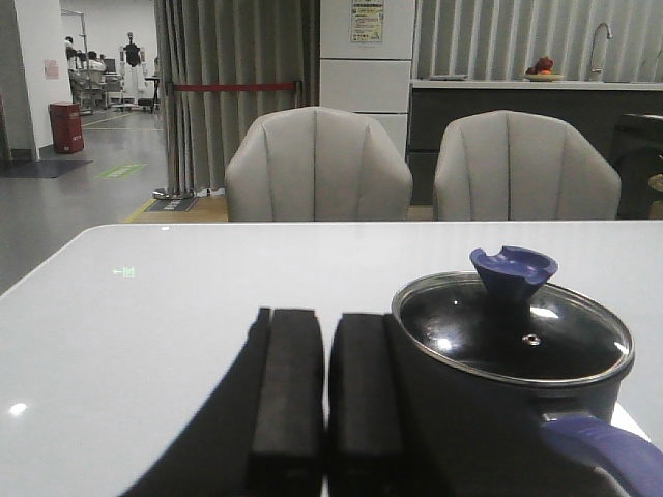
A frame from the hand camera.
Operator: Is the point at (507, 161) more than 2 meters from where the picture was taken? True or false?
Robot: false
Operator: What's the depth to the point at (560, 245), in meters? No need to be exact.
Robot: 0.82 meters
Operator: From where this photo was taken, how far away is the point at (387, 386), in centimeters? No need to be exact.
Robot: 9 centimeters
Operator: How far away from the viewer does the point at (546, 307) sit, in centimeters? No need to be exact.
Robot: 39 centimeters
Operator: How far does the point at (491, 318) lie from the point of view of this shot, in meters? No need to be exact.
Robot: 0.37 meters
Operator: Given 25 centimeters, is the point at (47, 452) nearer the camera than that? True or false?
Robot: false
